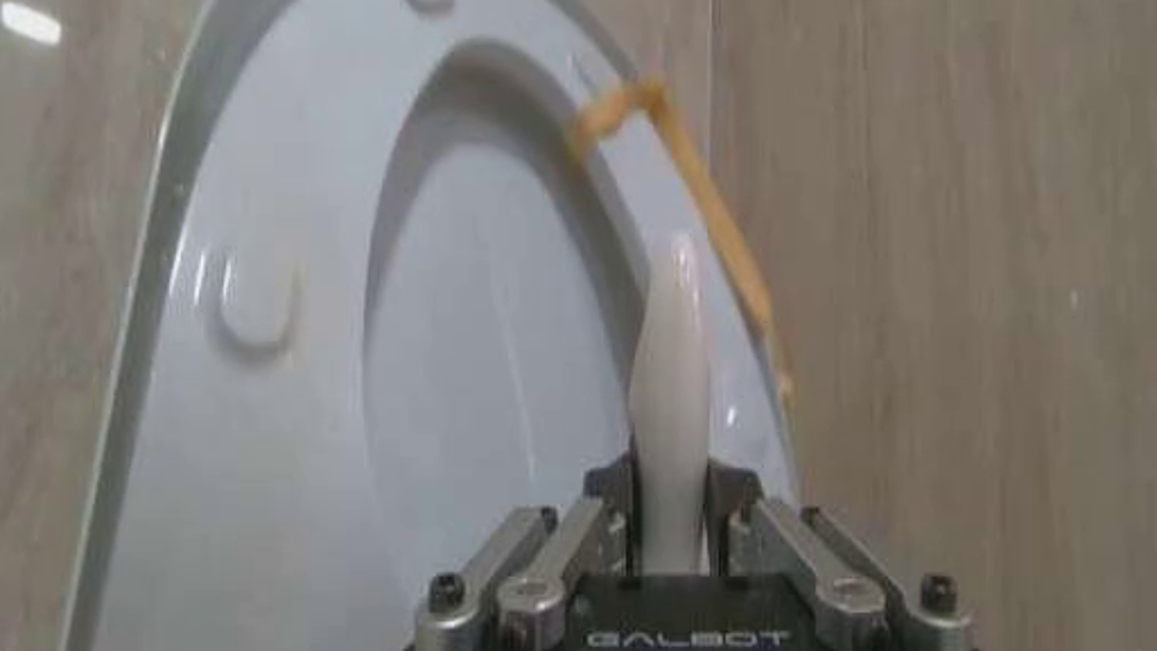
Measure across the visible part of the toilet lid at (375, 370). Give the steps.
Real span ≈ 36.4 cm
Edges: (127, 322), (784, 449)
Span in pixels = √((784 − 127)² + (449 − 322)²) = 669 px
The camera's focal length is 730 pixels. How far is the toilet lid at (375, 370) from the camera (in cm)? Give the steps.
Depth = focal length × real span ÷ span in pixels = 730 × 36.4 ÷ 669 = 39.7 cm
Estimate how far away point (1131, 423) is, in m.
0.597
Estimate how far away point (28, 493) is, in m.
0.480
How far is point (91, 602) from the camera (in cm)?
24.2
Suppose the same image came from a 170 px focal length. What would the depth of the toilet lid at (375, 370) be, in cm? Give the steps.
Depth = focal length × real span ÷ span in pixels = 170 × 36.4 ÷ 669 = 9.2 cm
